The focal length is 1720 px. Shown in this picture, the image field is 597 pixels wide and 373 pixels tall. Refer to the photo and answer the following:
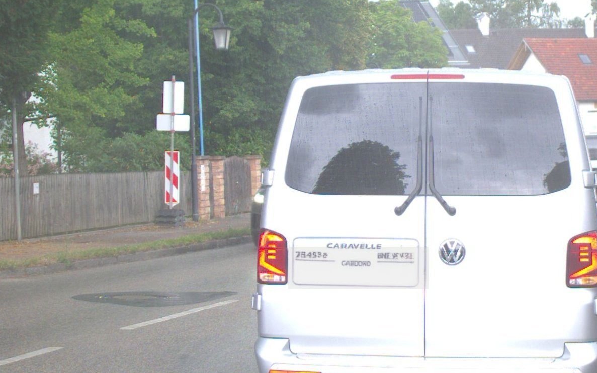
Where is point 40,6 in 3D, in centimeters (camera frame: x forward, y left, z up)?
(2469, 368, 255)

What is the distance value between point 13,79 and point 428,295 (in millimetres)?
18084

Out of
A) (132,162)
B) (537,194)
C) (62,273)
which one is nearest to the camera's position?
(537,194)

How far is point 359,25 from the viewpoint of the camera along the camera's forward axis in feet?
157

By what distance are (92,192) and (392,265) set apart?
70.7 ft

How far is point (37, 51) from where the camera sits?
83.9ft

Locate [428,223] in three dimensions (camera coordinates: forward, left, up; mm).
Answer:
(8546, -646, -184)

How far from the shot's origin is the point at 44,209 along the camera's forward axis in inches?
1092

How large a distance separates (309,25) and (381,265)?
34393mm

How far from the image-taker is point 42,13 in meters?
24.9

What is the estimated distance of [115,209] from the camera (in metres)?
31.0

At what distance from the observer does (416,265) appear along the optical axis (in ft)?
28.2

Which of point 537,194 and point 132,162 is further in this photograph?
point 132,162

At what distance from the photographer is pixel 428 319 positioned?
27.9ft

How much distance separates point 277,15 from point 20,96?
17.1 meters

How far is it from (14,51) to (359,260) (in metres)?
17.6

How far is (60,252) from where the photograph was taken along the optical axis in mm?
24185

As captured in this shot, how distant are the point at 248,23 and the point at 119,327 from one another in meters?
27.5

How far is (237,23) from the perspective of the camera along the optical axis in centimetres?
4163

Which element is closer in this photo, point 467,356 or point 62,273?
point 467,356

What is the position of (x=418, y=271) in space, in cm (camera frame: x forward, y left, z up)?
(862, -60, -42)

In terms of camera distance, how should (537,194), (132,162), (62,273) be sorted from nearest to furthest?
(537,194), (62,273), (132,162)
